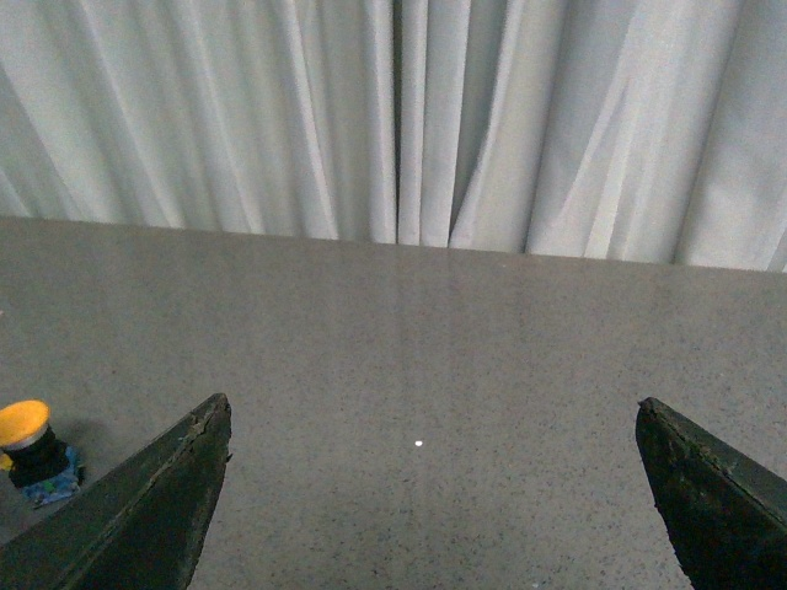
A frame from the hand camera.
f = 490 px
Input: Please say if the yellow button seen at (22, 418) is on the left or right of the tool.
Output: Left.
Input: Advance the TCP 40 cm along its approach direction: would it remain short of the yellow button seen at (22, 418)?
Output: No.
